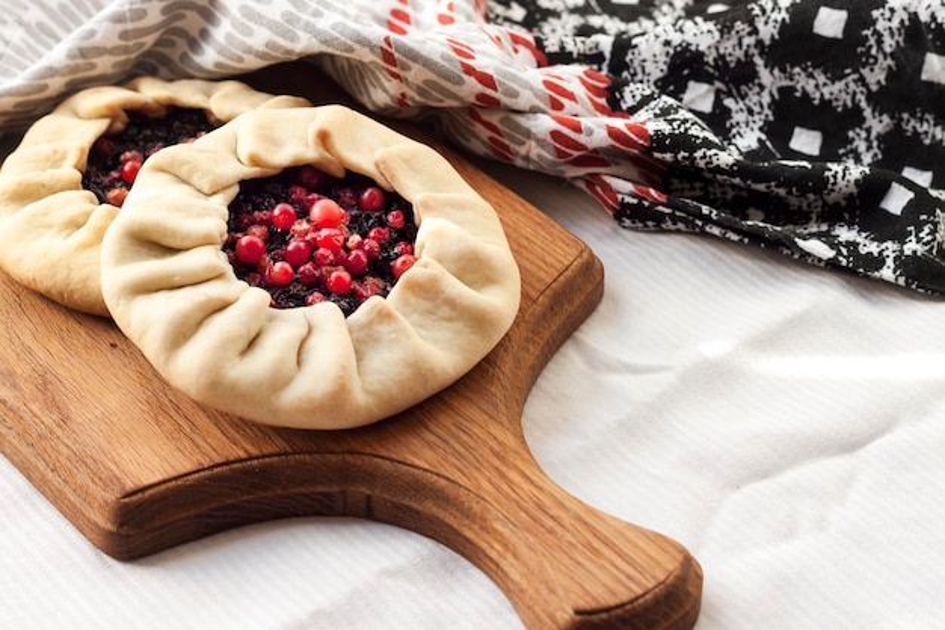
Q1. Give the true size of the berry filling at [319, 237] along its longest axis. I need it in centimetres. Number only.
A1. 6.5

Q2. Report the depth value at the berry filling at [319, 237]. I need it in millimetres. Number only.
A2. 675

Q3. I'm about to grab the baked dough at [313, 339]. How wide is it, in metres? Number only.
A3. 0.140

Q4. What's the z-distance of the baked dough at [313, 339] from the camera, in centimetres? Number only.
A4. 64.2

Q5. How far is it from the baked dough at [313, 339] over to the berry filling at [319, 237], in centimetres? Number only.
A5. 4.7

